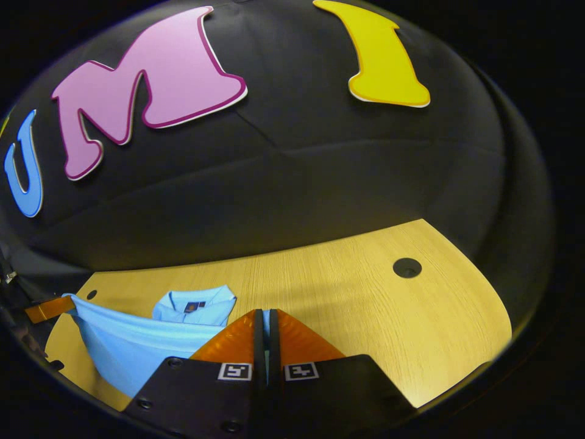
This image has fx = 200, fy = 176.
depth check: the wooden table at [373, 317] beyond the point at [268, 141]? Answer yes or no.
no
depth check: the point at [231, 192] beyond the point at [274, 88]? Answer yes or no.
yes
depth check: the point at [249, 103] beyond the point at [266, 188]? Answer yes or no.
no
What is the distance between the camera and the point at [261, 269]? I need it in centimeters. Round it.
36 cm
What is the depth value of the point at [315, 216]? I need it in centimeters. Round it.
35 cm
